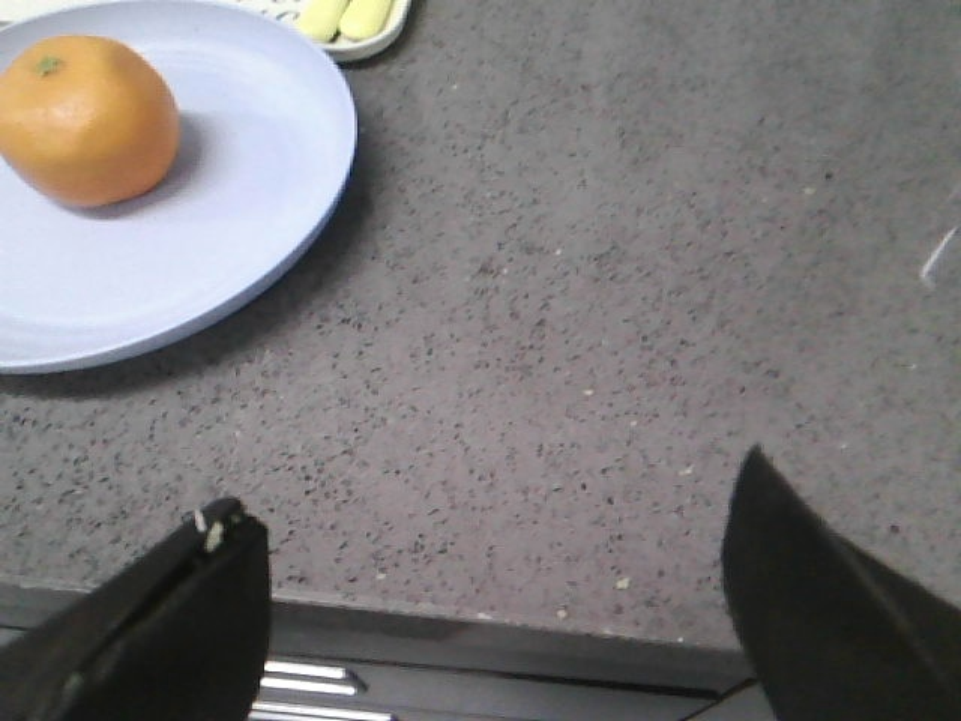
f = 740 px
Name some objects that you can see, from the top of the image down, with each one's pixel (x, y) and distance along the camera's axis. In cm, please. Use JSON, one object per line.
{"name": "orange fruit", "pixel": [86, 120], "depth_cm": 29.1}
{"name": "light blue plate", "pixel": [266, 155], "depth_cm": 35.0}

